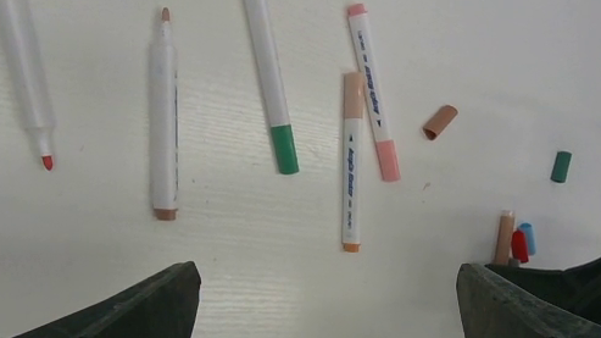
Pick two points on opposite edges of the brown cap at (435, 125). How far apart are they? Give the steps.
True size ≈ 3.3 cm
Endpoints: (425, 137), (453, 106)
Size in pixels = √((453 - 425)² + (137 - 106)²) = 42 px
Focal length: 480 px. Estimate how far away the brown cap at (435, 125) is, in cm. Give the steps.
Depth = focal length × true size / size in pixels = 480 × 3.3 / 42 = 37.7 cm
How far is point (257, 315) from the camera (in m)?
0.306
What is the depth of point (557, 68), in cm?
45.4
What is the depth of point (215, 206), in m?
0.281
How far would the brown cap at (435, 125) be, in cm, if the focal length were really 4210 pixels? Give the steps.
Depth = focal length × true size / size in pixels = 4210 × 3.3 / 42 = 330.8 cm
